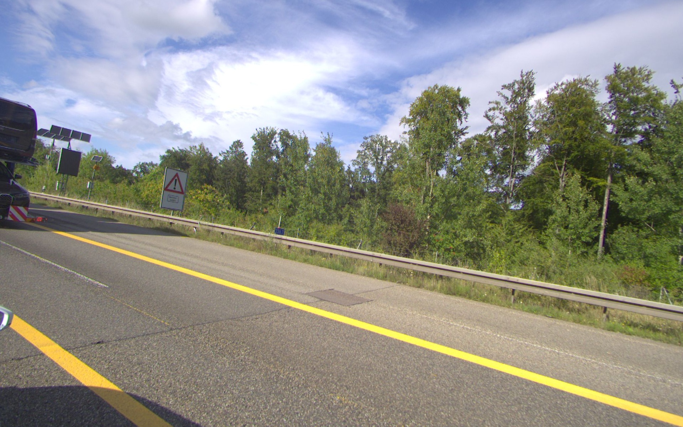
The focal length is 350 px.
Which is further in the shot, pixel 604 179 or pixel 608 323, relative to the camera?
pixel 604 179

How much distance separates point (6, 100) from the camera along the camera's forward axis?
1049 centimetres

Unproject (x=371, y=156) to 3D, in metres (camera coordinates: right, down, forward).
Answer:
(6.03, -13.68, 74.91)

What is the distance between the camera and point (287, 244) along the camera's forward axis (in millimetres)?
13774

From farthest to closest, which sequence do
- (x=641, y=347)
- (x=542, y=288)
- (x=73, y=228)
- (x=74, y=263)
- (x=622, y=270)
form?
(x=622, y=270), (x=73, y=228), (x=542, y=288), (x=74, y=263), (x=641, y=347)

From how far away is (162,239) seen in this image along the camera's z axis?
1341cm

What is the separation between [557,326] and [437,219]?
15.6 m

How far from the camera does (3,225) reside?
10.7 meters

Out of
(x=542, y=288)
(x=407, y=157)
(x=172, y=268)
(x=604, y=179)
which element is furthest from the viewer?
(x=604, y=179)

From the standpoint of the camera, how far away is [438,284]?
406 inches

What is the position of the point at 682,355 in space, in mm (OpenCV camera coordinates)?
(6067, 2276, 6282)

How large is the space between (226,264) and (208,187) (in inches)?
1108

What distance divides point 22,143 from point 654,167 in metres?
24.6

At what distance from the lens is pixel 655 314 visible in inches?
302

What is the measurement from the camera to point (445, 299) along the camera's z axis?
340 inches

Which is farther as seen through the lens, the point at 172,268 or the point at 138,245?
the point at 138,245

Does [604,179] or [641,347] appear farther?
[604,179]

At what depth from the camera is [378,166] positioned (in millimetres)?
73684

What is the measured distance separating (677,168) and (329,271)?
16324mm

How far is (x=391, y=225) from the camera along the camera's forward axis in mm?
20108

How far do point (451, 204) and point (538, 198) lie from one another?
3431cm

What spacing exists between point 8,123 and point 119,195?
124 feet

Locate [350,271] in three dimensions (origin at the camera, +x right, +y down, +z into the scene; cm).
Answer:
(26, 151, 1143)
